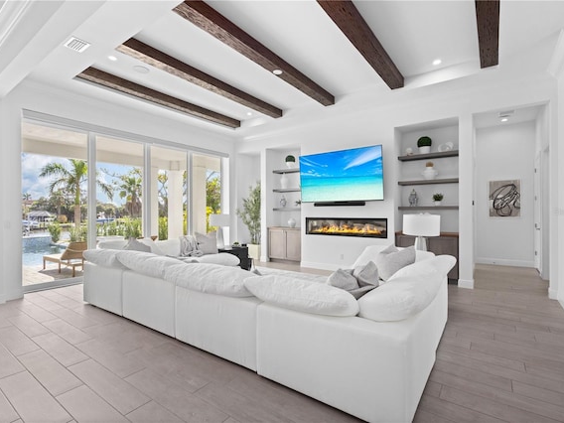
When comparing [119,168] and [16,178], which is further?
[119,168]

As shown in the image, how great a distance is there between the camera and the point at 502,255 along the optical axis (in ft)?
21.2

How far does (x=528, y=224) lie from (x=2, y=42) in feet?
27.6

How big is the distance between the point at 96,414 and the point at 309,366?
4.05 ft

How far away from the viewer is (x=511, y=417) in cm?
179

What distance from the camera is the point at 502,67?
13.0 ft

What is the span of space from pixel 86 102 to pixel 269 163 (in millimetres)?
3763

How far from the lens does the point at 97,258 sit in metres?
3.57

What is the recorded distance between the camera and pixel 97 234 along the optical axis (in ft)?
16.7

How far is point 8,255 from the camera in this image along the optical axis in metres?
4.07

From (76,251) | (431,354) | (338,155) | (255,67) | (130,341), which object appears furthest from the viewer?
(338,155)

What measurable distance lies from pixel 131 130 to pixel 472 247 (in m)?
5.89

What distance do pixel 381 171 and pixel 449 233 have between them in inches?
58.1

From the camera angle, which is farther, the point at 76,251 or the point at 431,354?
the point at 76,251

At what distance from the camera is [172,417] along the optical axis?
1731 mm

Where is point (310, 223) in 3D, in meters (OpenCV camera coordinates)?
(0.58, 0.26, 6.49)

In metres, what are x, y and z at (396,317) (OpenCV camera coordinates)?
(0.62, 0.58, 1.74)

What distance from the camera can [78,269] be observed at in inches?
195

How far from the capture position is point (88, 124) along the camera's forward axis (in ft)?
16.2

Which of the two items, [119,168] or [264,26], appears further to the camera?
[119,168]

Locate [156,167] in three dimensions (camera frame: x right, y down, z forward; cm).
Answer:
(-245, -86, 604)

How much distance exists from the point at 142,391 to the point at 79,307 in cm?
228

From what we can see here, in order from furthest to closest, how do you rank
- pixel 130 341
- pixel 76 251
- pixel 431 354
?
pixel 76 251
pixel 130 341
pixel 431 354
